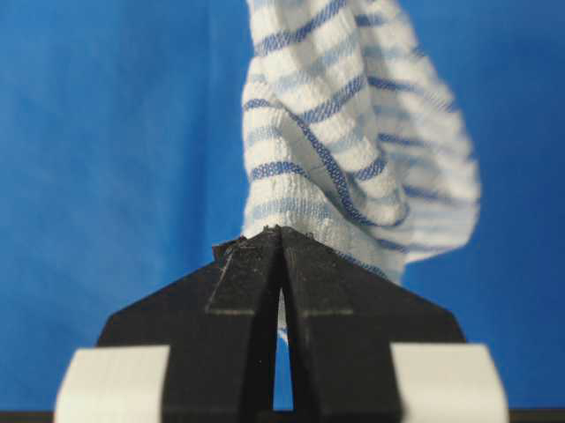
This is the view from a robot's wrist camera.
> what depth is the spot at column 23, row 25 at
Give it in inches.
About 16.5in from the camera.
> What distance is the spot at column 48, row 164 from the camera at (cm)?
Somewhere near 38.5cm.
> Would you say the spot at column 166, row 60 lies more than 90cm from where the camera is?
No
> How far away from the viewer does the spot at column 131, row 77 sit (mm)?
It's 403mm away.
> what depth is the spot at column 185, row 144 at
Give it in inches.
15.2in.
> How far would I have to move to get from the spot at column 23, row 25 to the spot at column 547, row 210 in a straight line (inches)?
Just about 15.3in.
